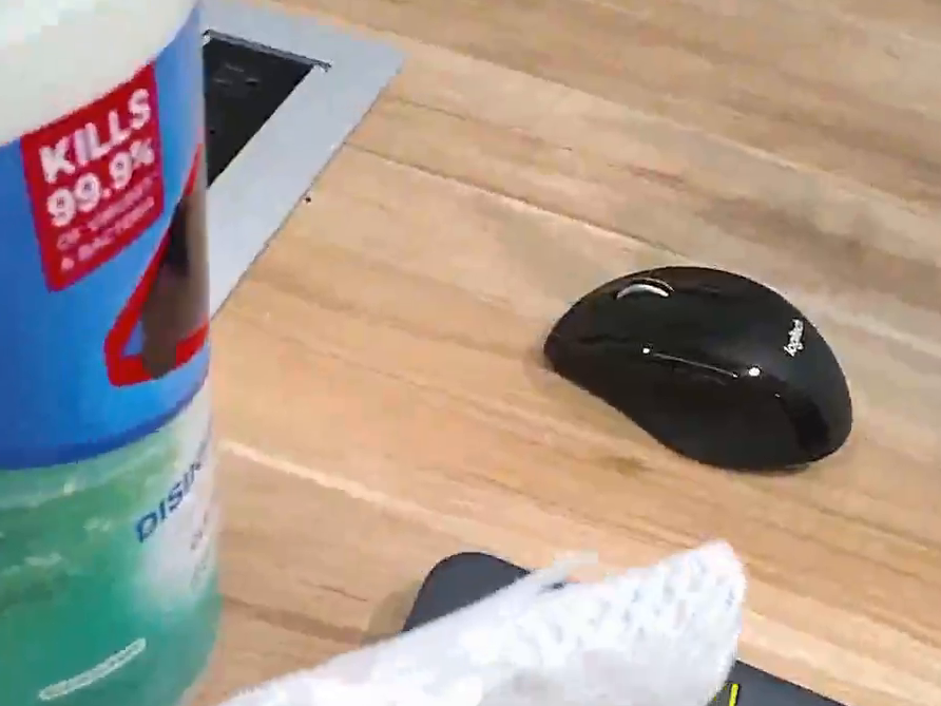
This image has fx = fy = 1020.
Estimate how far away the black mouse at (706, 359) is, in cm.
34.7
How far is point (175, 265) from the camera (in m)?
0.159
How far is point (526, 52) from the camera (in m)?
0.502
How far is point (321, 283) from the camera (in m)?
0.378
